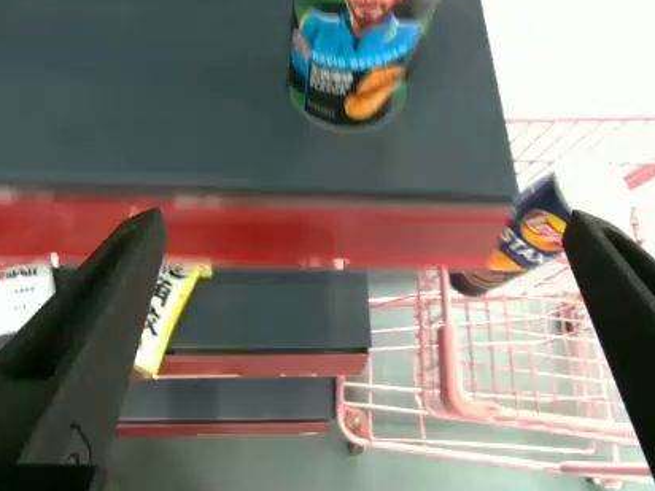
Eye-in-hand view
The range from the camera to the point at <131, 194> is 25 cm.
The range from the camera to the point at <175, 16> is 30 cm.
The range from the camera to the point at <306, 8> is 22 cm.
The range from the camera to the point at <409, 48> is 23 cm.
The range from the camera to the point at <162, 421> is 96 cm.
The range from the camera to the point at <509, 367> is 120 cm.
